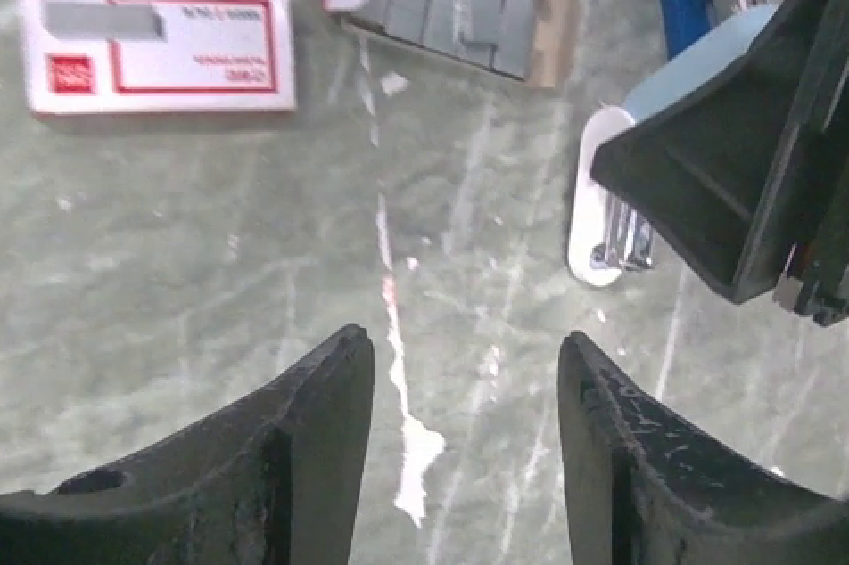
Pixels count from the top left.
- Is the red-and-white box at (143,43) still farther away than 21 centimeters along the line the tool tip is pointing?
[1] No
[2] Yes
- [1] No
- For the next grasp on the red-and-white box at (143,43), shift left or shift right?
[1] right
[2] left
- [2] left
